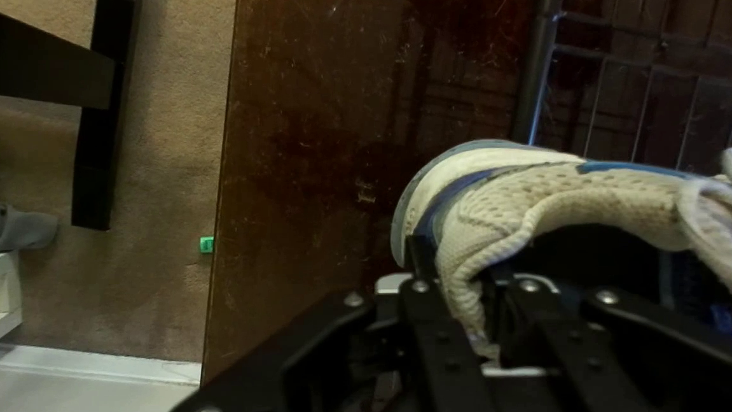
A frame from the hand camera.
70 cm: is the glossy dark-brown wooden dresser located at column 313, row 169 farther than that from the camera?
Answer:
no
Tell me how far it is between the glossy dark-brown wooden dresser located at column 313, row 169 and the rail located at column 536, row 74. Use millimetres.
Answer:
The distance is about 196 mm.
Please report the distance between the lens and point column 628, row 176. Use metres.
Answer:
Approximately 0.15 m.
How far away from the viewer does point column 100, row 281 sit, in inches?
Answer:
45 in.
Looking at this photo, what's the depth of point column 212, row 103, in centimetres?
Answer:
About 113 cm from the camera.
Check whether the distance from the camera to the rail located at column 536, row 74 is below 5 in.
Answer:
no
